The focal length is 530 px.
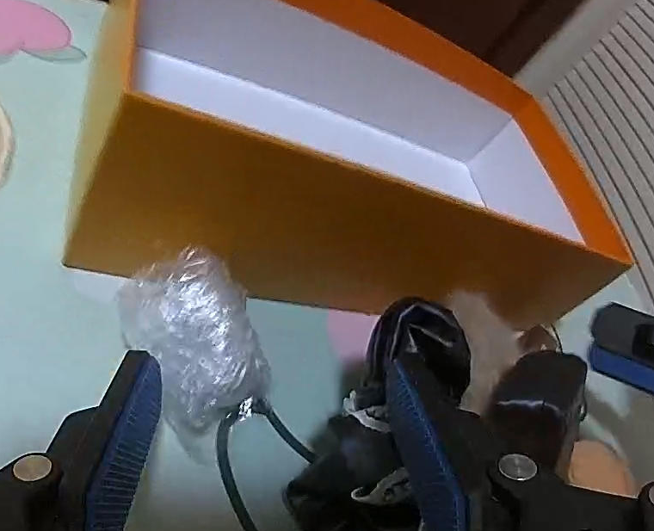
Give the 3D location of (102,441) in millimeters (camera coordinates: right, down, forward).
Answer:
(-37, 30, 80)

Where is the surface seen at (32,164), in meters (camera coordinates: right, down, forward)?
(-0.096, -0.032, 0.151)

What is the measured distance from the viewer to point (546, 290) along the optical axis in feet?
0.727

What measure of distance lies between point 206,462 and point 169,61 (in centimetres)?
17.4

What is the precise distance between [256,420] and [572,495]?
0.330 feet

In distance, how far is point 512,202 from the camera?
30.1 centimetres

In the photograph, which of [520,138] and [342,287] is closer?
[342,287]

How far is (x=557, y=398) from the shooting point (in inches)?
6.14

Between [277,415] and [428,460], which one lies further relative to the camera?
[277,415]

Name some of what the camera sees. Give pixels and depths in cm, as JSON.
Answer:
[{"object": "orange box", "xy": [317, 205], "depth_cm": 14.1}]

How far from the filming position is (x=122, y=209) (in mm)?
127

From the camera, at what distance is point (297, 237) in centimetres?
15.3

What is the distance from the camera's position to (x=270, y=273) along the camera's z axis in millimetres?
167

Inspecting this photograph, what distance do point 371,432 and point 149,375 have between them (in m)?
0.054

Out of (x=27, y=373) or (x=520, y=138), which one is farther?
(x=520, y=138)

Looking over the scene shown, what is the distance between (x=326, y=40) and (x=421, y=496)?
0.210m

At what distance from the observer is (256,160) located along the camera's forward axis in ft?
0.399

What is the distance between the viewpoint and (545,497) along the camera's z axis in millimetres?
70
